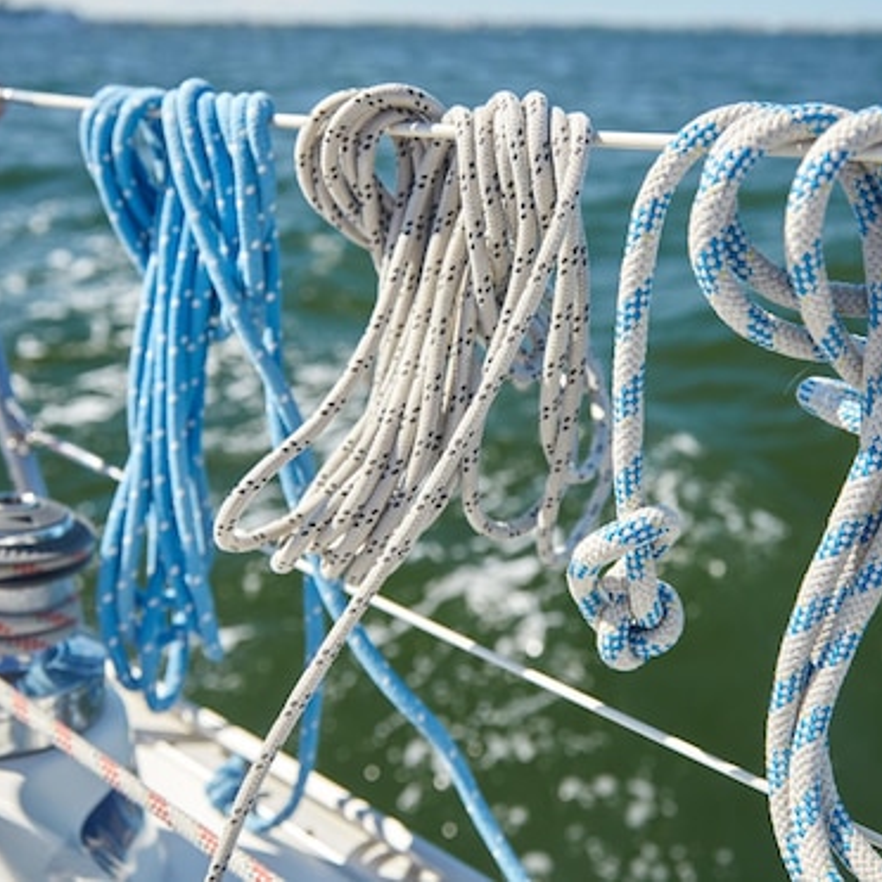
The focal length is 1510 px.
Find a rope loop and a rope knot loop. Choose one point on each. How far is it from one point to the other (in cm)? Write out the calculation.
Rope loop: pixel (157, 385), depth ~ 103.5 cm
Rope knot loop: pixel (629, 586), depth ~ 82.6 cm
Gap in the image plane ~ 33.5 cm
Depth gap = 103.5 - 82.6 = 20.9 cm
Distance = sqrt(gap in the image plane**2 + depth gap**2) = sqrt(33.5**2 + 20.9**2) = 39.5 cm
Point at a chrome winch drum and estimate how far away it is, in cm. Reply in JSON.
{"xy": [29, 593], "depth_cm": 97.7}
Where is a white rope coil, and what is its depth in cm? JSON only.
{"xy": [444, 328], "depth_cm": 88.4}
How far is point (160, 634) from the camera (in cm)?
112.2
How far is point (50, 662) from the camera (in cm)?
100.5
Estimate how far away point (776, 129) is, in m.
0.726
